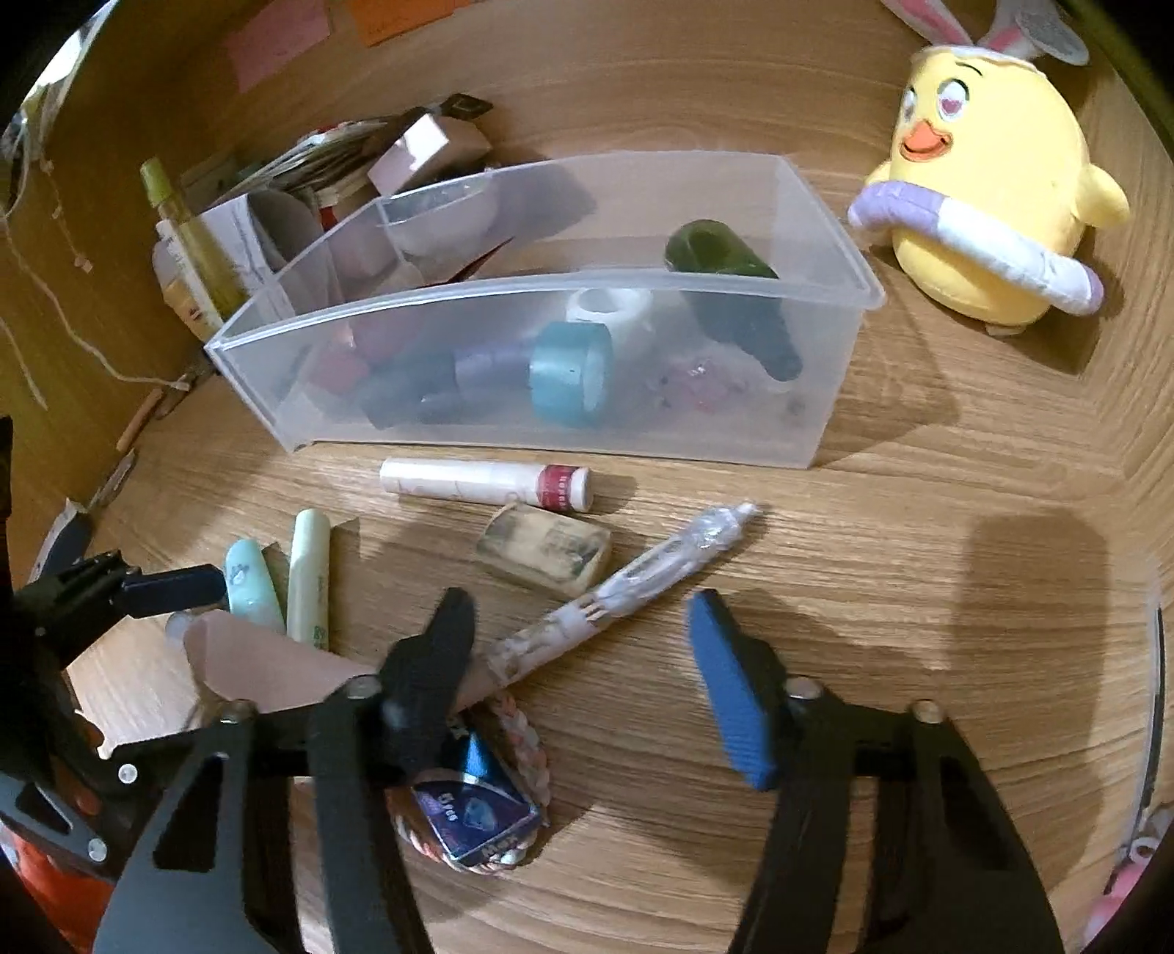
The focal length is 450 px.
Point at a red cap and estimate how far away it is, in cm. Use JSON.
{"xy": [564, 488], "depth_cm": 14.6}
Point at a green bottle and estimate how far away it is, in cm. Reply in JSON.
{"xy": [727, 257], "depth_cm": 17.0}
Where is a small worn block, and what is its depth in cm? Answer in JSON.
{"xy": [547, 551], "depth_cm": 13.7}
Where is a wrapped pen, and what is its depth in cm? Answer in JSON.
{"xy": [632, 580], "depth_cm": 12.3}
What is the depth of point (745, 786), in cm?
9.4
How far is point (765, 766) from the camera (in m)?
0.06
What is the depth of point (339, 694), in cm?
6.9
